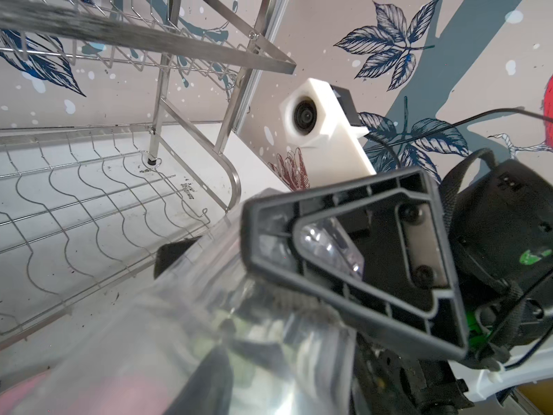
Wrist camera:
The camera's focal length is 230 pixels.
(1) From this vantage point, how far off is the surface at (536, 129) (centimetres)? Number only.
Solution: 40.9
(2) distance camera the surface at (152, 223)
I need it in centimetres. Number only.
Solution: 43.7
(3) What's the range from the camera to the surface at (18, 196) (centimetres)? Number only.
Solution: 36.7
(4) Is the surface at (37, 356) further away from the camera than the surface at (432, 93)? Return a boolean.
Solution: False
